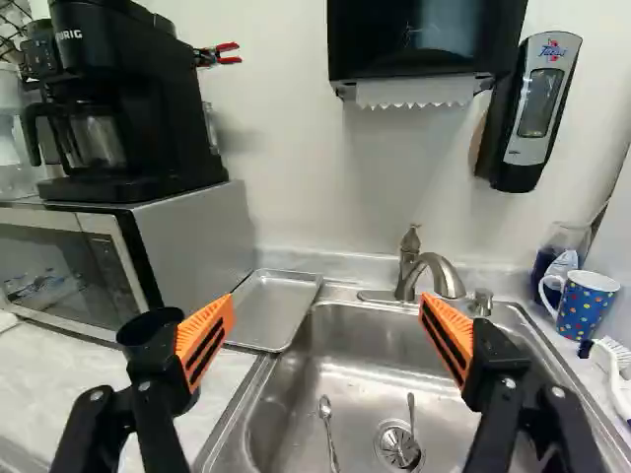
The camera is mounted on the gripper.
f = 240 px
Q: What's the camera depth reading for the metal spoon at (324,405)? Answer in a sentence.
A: The range from the camera to the metal spoon at (324,405) is 612 mm.
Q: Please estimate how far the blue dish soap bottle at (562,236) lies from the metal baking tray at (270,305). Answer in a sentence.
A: The direct distance between the blue dish soap bottle at (562,236) and the metal baking tray at (270,305) works out to 809 mm.
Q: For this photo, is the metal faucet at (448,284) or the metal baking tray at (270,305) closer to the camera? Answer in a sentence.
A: Comparing how far the metal faucet at (448,284) and the metal baking tray at (270,305) are from the camera, the nearer is the metal faucet.
